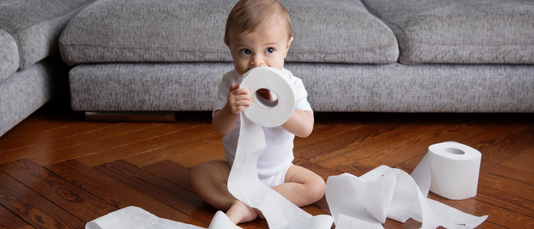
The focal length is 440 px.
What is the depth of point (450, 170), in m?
1.151
